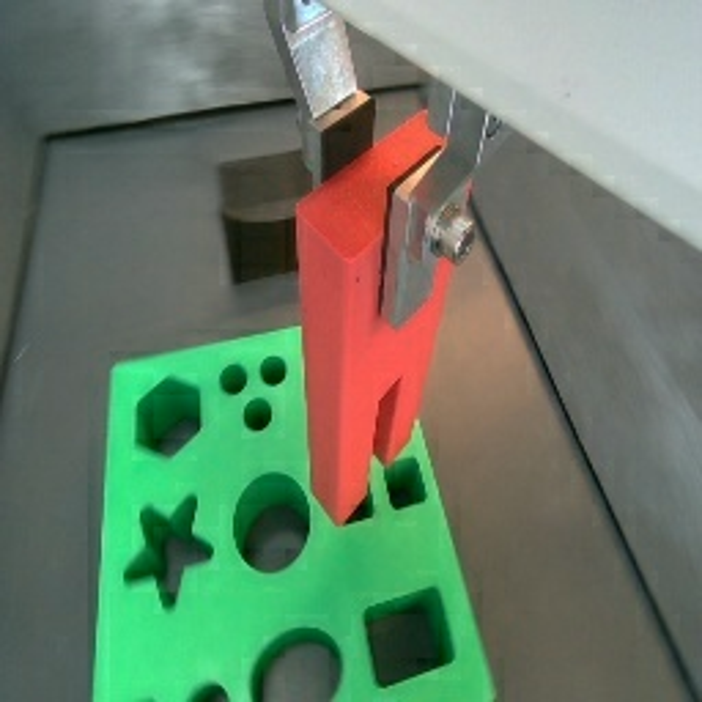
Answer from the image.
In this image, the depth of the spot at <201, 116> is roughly 0.561 m.
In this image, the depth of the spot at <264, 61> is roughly 0.562 m.
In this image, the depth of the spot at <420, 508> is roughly 0.301 m.
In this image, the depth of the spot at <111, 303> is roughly 0.427 m.
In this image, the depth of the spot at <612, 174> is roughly 0.067 m.
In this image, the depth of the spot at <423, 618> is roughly 0.315 m.
